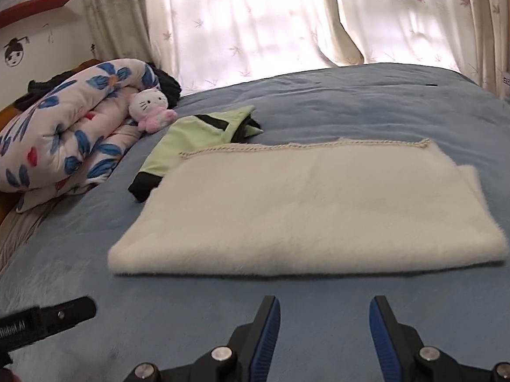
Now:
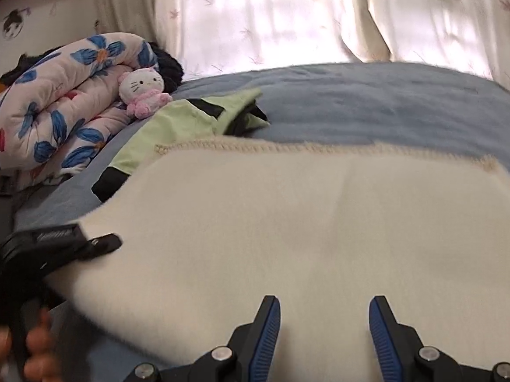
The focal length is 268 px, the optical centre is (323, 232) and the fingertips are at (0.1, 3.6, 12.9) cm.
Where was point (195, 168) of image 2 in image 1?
[214, 166]
